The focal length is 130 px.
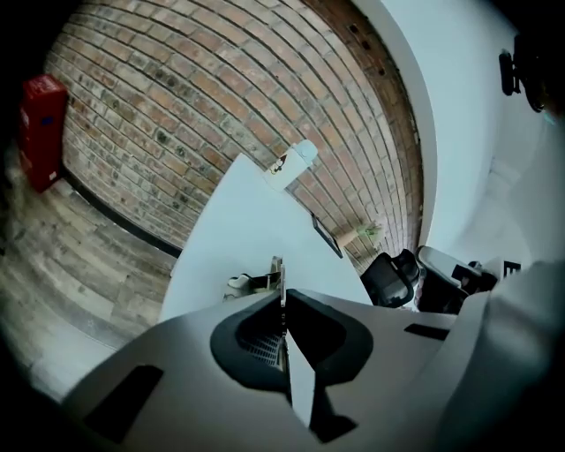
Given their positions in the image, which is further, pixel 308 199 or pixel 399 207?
pixel 399 207

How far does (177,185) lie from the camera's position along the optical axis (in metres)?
0.441

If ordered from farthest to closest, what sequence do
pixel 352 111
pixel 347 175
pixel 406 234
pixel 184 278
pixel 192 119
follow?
pixel 406 234
pixel 347 175
pixel 352 111
pixel 192 119
pixel 184 278

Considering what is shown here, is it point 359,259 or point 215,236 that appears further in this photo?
point 359,259

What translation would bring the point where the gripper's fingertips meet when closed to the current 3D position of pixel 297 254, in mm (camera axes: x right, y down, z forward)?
(23, 12, 172)

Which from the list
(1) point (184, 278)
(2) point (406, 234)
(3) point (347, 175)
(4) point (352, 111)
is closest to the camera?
(1) point (184, 278)

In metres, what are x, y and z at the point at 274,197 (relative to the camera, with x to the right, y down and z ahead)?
(-0.025, -0.081, 0.387)

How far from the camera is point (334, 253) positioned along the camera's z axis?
1.707 feet

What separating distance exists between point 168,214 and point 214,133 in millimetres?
430

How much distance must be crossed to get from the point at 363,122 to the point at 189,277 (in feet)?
2.147

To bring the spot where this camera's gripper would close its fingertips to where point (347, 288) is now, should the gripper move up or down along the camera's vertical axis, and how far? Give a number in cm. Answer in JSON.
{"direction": "down", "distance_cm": 16.7}

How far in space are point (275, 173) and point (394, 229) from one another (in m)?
1.006

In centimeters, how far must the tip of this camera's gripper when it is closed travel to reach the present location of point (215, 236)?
10.7

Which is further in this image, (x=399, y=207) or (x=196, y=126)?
(x=399, y=207)

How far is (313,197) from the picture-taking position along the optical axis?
1.899ft

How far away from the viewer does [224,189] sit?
8.74 inches

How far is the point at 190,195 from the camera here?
0.478 m

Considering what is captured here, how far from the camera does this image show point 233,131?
367mm

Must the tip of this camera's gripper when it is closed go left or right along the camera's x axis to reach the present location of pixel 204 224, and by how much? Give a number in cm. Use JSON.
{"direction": "left", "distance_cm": 10.3}

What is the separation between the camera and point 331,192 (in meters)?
0.573

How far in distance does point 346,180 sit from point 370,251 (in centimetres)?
73.9

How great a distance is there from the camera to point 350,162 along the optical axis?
494 millimetres

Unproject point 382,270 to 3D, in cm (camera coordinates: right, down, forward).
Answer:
(78.6, 36.3, 87.5)

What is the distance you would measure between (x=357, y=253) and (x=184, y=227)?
115.3 cm

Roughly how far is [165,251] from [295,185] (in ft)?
2.679

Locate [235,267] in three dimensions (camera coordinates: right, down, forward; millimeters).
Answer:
(-56, 50, 148)

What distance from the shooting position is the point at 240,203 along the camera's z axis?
0.237 metres
